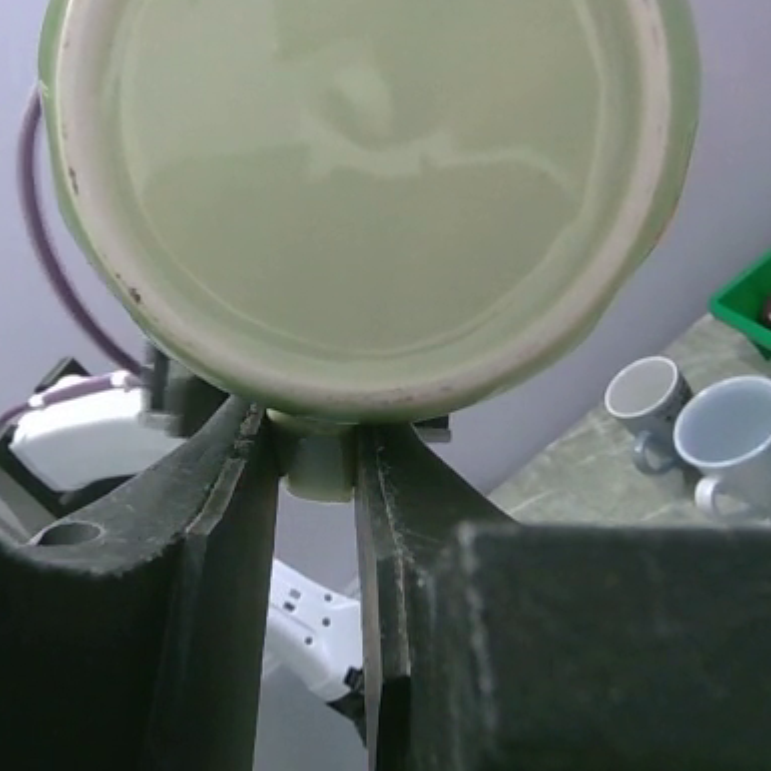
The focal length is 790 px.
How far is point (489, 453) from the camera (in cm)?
89.0
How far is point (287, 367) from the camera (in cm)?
10.1
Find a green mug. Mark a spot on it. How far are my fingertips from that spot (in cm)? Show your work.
Where the fingertips would meet: at (317, 389), depth ≈ 14.9 cm
Green mug: at (373, 65), depth ≈ 9.0 cm
Forward = object depth - fingertip depth = 9.0 - 14.9 = -5.9 cm
Right of the fingertips ≈ 0.9 cm
Down from the fingertips ≈ -4.4 cm
Total distance = √(forward² + right² + down²) = √((-5.9)² + 0.9² + (-4.4)²) = 7.4 cm
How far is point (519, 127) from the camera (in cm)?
9.2
